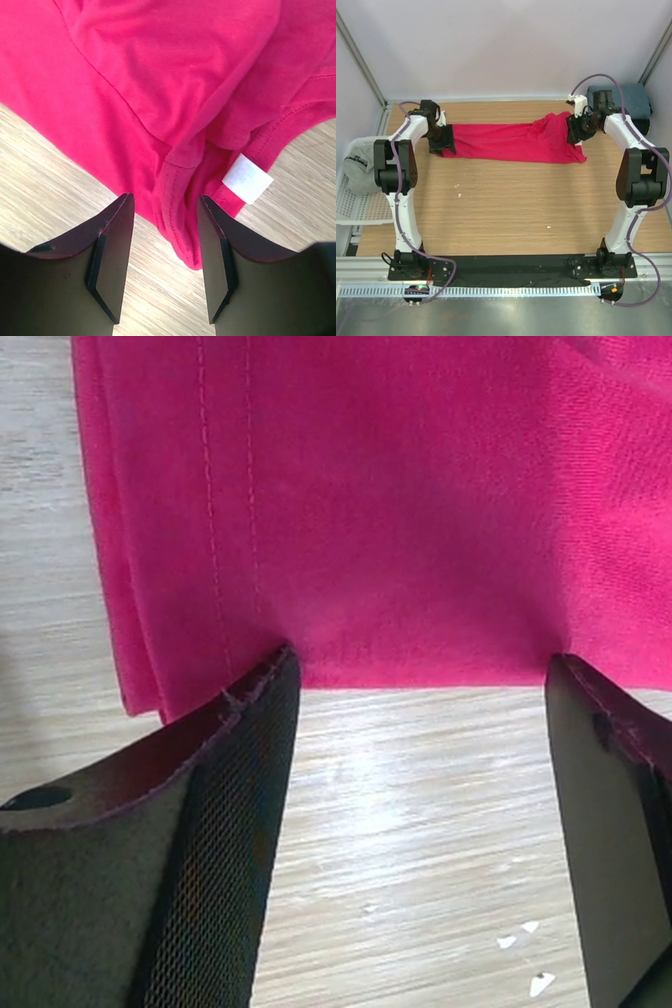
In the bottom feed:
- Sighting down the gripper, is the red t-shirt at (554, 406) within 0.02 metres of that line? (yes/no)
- no
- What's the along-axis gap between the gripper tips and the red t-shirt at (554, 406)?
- The red t-shirt at (554, 406): 0.025 metres.
